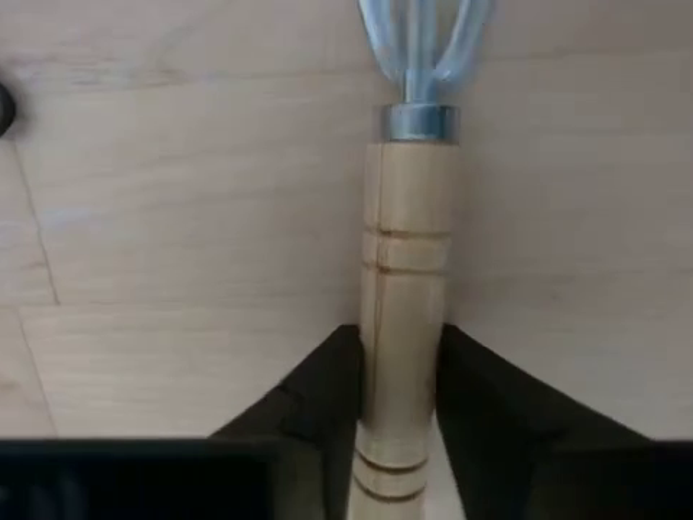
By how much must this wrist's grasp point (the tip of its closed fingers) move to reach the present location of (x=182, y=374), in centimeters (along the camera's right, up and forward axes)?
(-5.0, -0.9, 0.4)

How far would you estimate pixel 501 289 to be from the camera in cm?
9.9

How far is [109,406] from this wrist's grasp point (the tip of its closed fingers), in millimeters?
74

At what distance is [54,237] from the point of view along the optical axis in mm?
104

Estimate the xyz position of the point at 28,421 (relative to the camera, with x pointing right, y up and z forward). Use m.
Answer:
(-0.085, -0.043, 0.122)

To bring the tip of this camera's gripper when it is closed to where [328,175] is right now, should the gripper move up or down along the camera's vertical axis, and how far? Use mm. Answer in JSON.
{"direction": "up", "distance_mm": 36}

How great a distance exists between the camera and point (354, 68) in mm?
87

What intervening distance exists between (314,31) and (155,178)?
1.73 inches

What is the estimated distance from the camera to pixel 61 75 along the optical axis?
0.302ft

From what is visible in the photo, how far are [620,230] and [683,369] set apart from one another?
1.43 inches

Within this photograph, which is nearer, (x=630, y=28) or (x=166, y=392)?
(x=630, y=28)

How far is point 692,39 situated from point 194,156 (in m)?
0.09

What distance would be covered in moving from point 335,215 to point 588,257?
5.2 centimetres

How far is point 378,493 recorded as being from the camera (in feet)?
0.31

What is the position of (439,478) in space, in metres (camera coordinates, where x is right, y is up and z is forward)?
(0.024, -0.055, 0.117)

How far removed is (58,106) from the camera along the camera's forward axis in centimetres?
9.4

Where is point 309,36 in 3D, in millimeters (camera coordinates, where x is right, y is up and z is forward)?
(-7, 41, 86)

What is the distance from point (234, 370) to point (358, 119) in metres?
0.07

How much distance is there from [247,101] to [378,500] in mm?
85

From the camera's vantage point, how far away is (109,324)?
4.33 inches

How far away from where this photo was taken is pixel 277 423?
6.1 cm

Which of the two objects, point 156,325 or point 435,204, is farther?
point 156,325

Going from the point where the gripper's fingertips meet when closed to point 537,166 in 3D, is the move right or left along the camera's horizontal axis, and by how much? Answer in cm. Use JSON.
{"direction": "right", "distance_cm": 2.7}

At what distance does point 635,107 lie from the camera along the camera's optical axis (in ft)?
0.28

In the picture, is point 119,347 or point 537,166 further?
point 119,347
